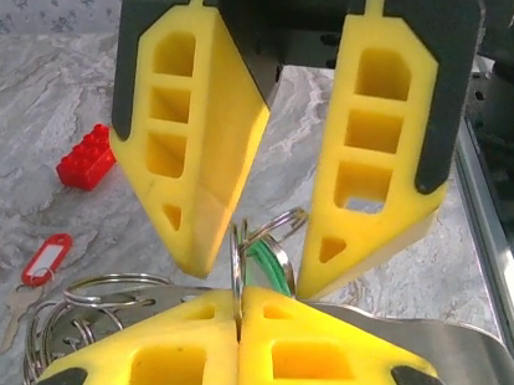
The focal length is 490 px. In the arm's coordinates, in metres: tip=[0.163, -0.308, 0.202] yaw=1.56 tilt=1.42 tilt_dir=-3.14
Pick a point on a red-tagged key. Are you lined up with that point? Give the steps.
Red-tagged key: at (41, 267)
Spot straight below the gripper: below the image
Offset right in the image ≈ -0.159 m
Offset up in the image ≈ 0.174 m
Image right, in the arm's axes = (cos(yaw), sin(yaw)) = (cos(1.56), sin(1.56)) = (0.011, 1.000)
Image up, in the arm's axes = (-sin(yaw), cos(yaw)) = (-1.000, 0.011)
Move = offset right × image right + offset up × image up = -0.159 × (0.011, 1.000) + 0.174 × (-1.000, 0.011) = (-0.176, -0.157) m
Target = tip + move = (0.163, -0.308) + (-0.176, -0.157) = (-0.013, -0.465) m
Distance to move = √((-0.176)² + (-0.157)²) = 0.236 m
Lined up (within 0.02 m)? 0.236 ≥ 0.02, so no
